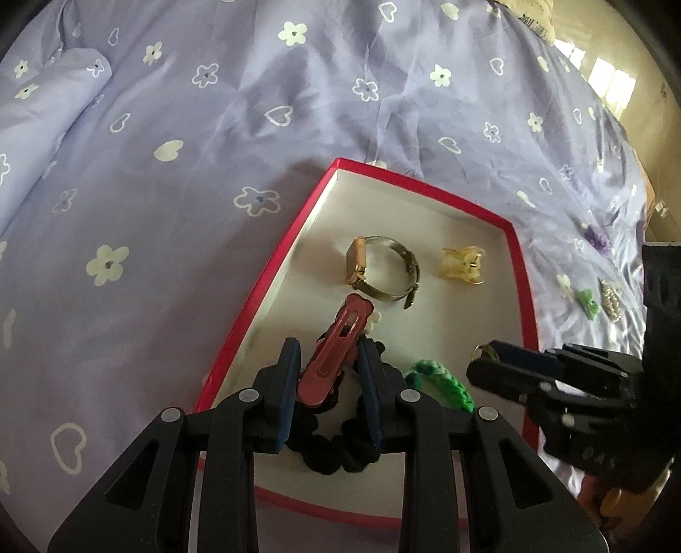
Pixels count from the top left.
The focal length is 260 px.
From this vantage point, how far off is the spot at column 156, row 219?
roughly 19.0cm
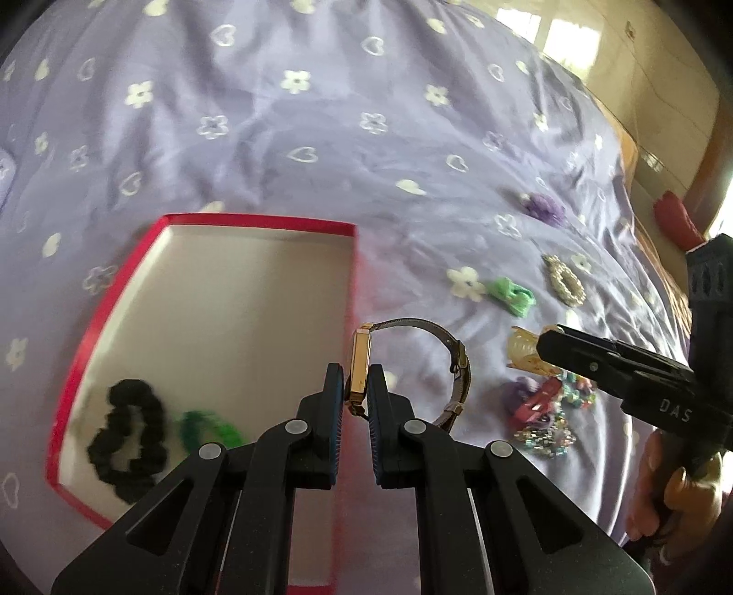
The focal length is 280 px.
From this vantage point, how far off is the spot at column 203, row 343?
roughly 19.5cm
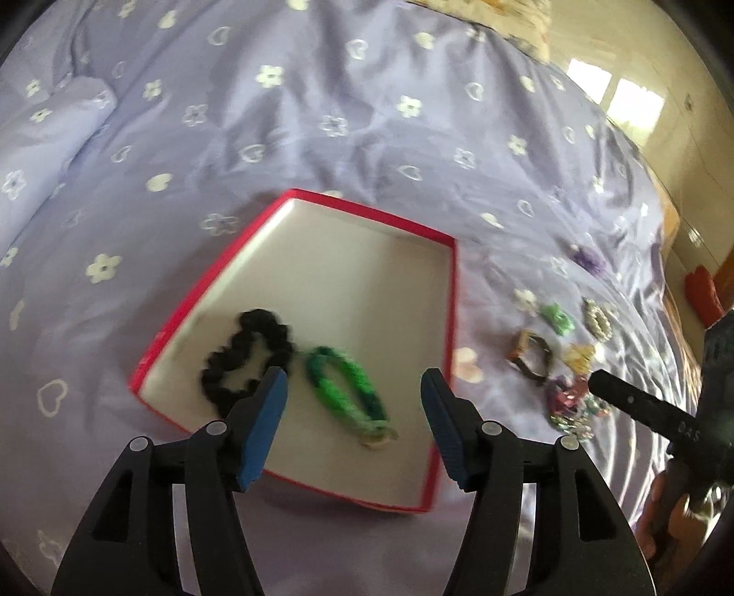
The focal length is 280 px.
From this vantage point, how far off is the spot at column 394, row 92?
roughly 38.0cm
